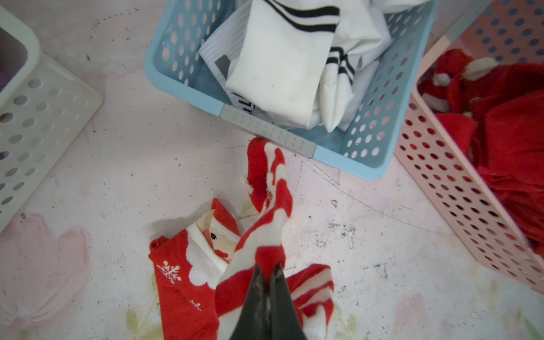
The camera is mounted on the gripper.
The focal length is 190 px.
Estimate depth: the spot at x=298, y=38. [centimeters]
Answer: 16.7
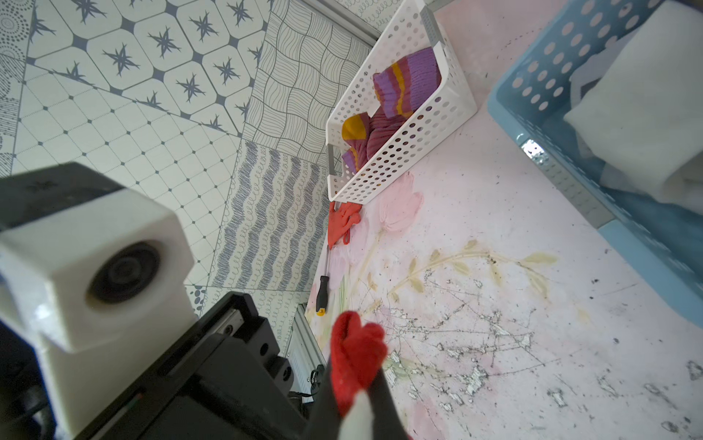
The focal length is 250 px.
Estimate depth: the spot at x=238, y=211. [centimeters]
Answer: 60.4
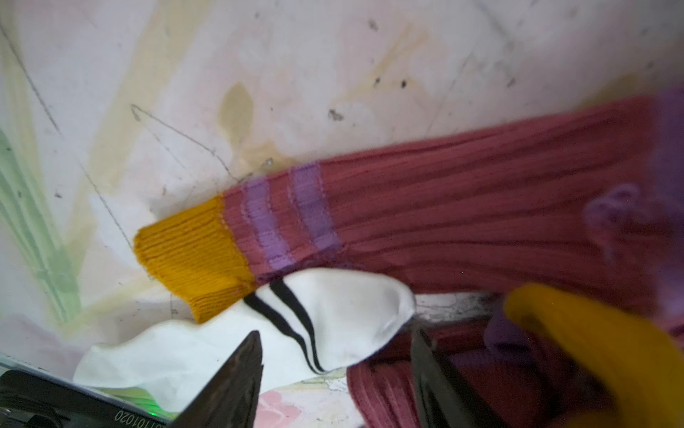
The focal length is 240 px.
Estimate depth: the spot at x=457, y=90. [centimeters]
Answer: 7.4
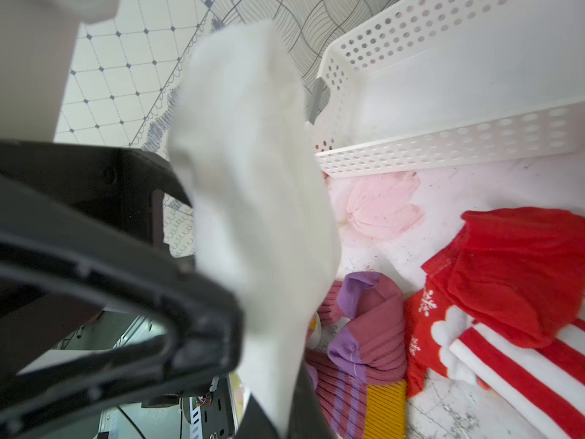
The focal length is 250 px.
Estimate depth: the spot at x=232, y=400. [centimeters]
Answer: 40.4
